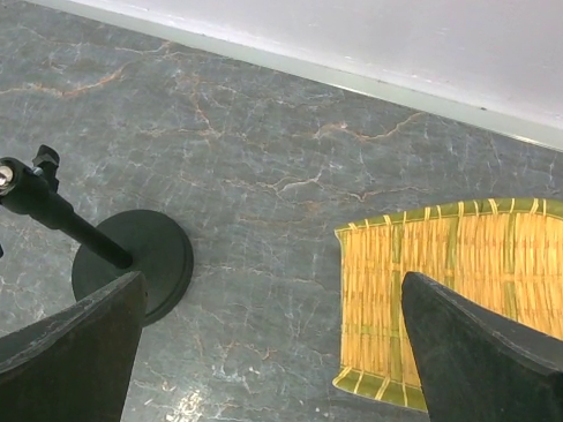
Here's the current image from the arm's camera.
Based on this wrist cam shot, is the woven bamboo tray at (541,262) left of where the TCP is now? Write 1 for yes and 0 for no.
0
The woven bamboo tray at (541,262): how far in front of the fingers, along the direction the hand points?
4.7 in.
